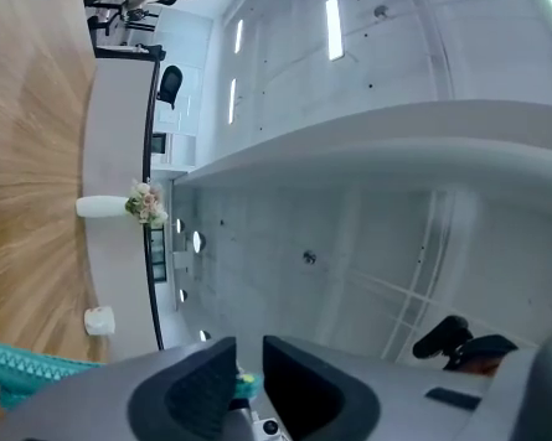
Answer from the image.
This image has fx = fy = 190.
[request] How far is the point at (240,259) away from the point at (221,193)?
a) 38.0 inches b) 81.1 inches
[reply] b
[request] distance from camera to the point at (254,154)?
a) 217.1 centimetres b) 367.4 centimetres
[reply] a
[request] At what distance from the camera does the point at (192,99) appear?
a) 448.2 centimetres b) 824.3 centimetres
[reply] a
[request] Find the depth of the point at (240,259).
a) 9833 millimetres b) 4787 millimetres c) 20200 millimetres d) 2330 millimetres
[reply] b
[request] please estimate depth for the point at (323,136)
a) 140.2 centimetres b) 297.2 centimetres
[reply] a
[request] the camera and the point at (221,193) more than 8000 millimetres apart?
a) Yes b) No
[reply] b
